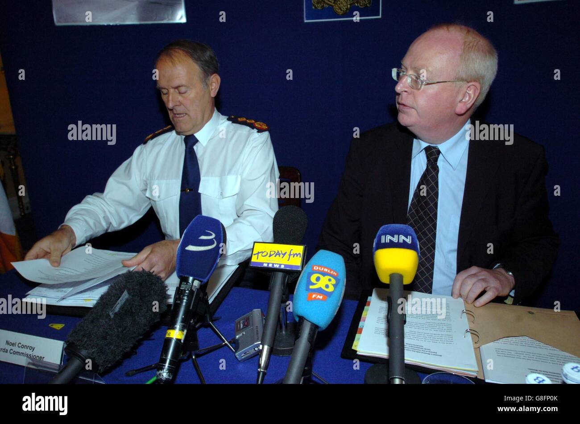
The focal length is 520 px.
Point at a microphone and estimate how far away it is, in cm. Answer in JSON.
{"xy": [279, 280], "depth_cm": 70.3}
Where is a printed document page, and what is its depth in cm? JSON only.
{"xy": [423, 331], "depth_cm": 92.0}
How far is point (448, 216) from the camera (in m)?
1.308
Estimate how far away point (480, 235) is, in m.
1.292
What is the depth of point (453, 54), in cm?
122.6
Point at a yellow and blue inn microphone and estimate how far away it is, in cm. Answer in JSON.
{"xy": [396, 253], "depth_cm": 65.1}
